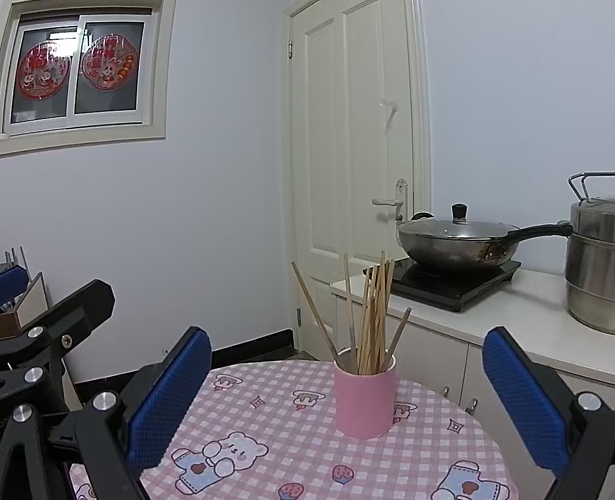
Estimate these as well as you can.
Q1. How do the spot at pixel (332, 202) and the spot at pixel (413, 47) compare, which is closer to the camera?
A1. The spot at pixel (413, 47).

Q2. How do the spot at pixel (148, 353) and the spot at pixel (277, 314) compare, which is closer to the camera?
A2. The spot at pixel (148, 353).

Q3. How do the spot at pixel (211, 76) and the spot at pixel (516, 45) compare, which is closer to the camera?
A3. The spot at pixel (516, 45).

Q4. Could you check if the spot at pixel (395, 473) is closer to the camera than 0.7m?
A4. Yep.

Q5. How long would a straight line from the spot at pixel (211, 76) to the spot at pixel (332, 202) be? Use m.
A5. 0.95m.

